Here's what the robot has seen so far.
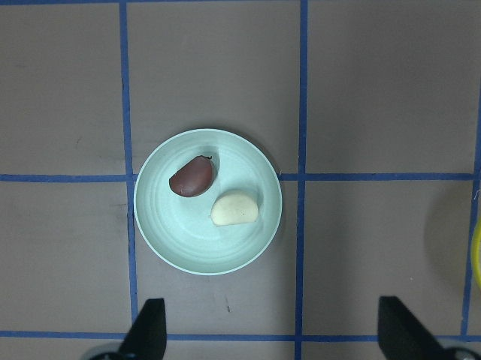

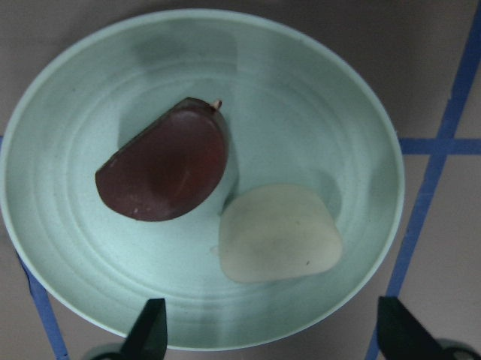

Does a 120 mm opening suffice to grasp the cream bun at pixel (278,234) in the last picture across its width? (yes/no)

Yes.

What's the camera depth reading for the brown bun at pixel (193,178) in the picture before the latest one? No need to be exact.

447 mm.

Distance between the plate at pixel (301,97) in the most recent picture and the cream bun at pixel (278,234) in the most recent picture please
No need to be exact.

67 mm.

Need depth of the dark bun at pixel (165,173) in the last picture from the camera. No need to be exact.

145 mm.

